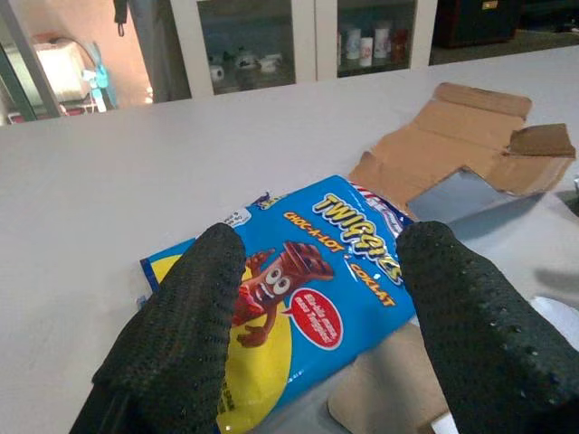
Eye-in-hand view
1. Compute the depth of the spot at pixel column 351, row 237 in camera coordinates. Round it.
Approximately 19 cm.
2. need distance the spot at pixel column 249, row 188 to the spot at pixel column 529, row 152
Round it.
It's about 23 cm.
3. What's the depth of the spot at pixel column 221, row 66 in this frame? Round it.
Estimated at 103 cm.
4. What distance separates the spot at pixel column 133, row 378 from the camera? Round it.
That's 6 cm.
5. From the spot at pixel column 351, row 237, how far is the spot at pixel column 455, row 86? Round it.
I'd say 28 cm.
6. Distance of the spot at pixel column 221, row 66 relative to the spot at pixel column 133, row 378? Round it.
Around 109 cm, point to point.
7. How far does the camera sit from the spot at pixel column 529, row 152? Round it.
31 cm.
